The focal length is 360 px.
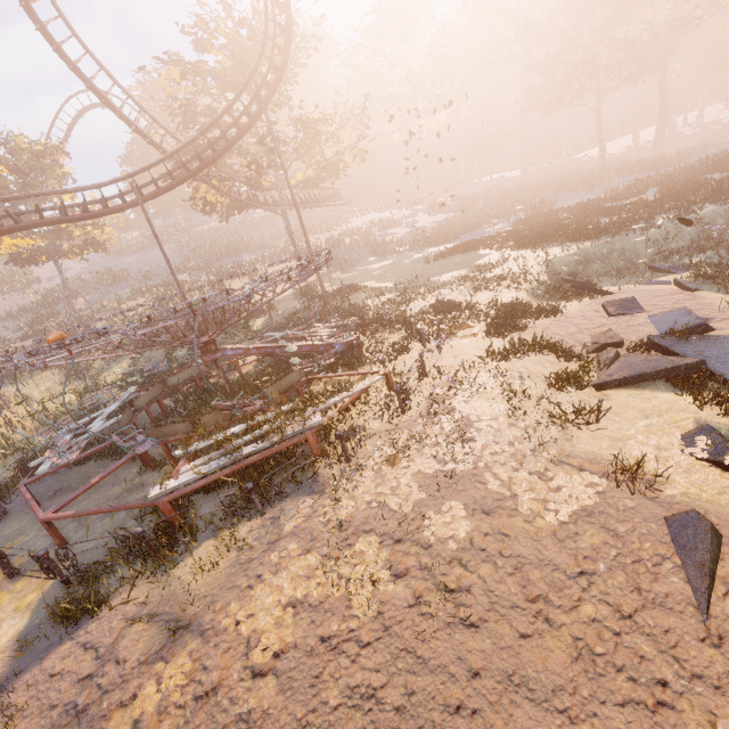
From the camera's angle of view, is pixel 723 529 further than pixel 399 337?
No

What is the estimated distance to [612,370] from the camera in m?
8.29

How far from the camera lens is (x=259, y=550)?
6.11m

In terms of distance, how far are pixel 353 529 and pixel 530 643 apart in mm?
2827

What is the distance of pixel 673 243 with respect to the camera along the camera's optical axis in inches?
626

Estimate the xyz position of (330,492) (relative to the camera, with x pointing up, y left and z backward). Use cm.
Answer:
(-243, 64, -693)

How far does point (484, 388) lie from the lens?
8875 millimetres

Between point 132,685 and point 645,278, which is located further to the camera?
point 645,278

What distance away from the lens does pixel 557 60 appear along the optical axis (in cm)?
4369

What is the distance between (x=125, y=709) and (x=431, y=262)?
25.6 m

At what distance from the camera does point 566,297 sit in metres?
14.2

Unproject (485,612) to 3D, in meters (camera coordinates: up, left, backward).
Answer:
(-2.96, -1.45, -4.36)

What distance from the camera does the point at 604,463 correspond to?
6.24 metres

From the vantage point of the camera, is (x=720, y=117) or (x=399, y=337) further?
(x=720, y=117)

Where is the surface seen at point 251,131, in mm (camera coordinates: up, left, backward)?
(18593, 9046, -29094)

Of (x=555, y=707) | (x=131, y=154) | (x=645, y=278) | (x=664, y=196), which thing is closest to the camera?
(x=555, y=707)

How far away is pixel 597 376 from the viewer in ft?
28.6

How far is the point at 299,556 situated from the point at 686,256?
1821cm

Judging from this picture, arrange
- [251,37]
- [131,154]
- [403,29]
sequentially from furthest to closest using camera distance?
[131,154] > [403,29] > [251,37]

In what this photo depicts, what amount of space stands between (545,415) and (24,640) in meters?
9.92

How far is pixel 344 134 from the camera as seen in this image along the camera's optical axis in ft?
102

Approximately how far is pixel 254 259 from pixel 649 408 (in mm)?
43160

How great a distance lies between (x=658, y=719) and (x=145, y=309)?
41917mm
